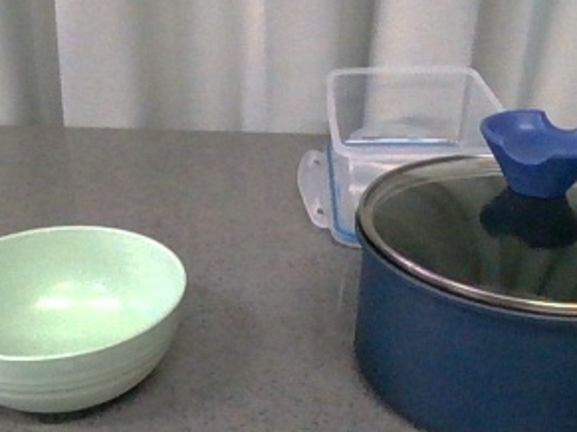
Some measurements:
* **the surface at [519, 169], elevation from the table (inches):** 4.9
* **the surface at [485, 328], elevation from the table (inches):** 2.9
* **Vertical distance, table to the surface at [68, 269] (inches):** 1.4
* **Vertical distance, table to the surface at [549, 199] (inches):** 4.2
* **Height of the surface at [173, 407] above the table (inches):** 0.0
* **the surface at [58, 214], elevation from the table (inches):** 0.0
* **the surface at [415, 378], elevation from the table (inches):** 1.2
